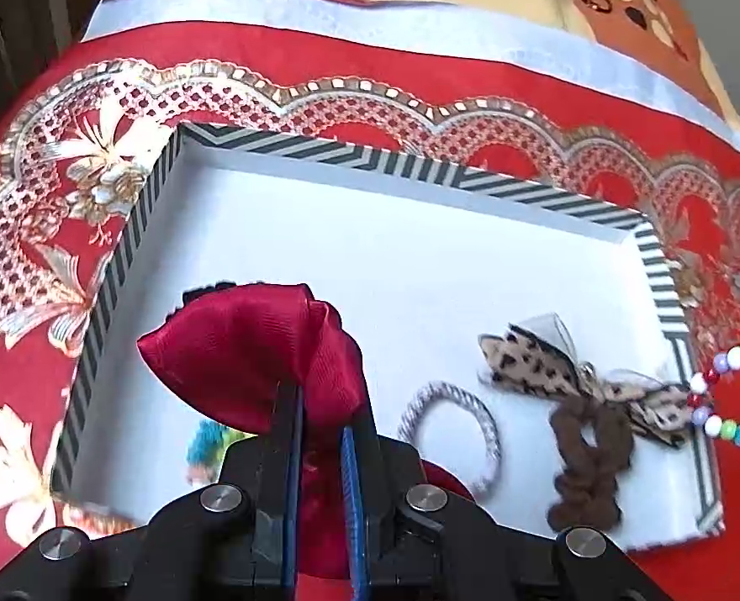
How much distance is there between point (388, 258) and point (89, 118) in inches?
8.82

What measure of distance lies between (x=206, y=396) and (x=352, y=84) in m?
0.282

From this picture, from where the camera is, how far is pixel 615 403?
0.855 ft

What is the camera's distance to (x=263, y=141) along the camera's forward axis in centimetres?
29.6

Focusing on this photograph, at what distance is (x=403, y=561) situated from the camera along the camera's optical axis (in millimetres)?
70

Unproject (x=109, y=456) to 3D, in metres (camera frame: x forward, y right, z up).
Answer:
(0.205, -0.115, -0.072)

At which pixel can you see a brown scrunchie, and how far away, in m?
(589, 466), 0.233 m

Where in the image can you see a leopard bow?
[534, 366]

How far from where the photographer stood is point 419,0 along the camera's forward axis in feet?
1.202

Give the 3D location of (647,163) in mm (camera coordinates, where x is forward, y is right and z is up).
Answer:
(400, 248, 116)

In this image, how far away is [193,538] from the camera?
0.213ft

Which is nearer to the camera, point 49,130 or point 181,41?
point 49,130

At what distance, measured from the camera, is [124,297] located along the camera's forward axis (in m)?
0.236

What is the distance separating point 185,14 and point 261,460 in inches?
14.24

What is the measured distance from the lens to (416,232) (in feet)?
1.048

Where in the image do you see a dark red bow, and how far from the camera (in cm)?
(252,361), 12.9 cm

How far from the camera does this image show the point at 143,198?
0.249m

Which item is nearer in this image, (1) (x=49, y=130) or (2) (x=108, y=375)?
(2) (x=108, y=375)

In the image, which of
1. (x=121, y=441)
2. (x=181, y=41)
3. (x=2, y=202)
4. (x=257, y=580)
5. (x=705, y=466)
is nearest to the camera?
(x=257, y=580)

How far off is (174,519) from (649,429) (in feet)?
0.934
